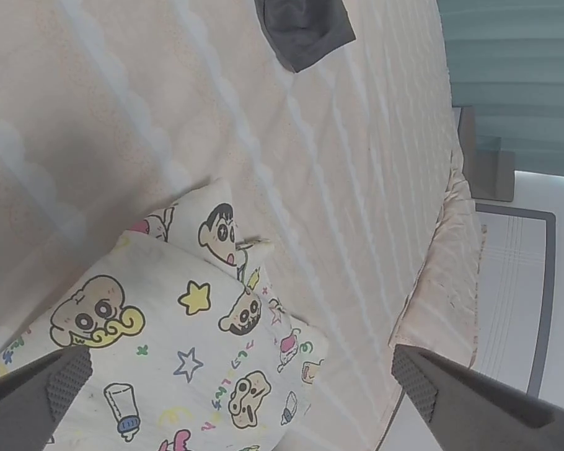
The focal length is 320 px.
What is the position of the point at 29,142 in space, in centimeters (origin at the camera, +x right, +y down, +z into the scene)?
(-13.3, -4.2, 13.5)

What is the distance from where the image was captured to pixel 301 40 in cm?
27.4

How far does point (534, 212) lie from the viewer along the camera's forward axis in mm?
1276

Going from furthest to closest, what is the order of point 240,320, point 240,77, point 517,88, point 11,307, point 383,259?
point 517,88, point 383,259, point 240,77, point 240,320, point 11,307

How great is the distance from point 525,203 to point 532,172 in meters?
0.231

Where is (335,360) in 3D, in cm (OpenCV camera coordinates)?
(9.0, 22.2, 51.3)

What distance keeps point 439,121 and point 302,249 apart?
803 millimetres

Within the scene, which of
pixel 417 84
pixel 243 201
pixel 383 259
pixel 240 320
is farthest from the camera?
pixel 417 84

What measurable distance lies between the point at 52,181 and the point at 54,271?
0.053 meters

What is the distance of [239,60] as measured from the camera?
0.244 m

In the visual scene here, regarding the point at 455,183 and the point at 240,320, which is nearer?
the point at 240,320

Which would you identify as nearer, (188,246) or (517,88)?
(188,246)

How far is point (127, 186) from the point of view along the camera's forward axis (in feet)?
0.617

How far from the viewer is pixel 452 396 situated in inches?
2.82

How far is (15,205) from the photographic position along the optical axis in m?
0.135

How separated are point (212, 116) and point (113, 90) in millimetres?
82

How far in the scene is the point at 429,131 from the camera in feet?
2.660

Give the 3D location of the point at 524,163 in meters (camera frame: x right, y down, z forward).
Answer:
(1.276, -0.294, 1.467)

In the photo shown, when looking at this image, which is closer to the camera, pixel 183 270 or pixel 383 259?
pixel 183 270

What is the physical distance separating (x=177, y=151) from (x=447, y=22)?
4.761 ft

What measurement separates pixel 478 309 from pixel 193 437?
122.4 centimetres

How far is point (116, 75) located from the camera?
168mm

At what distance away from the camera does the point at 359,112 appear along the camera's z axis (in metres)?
0.434
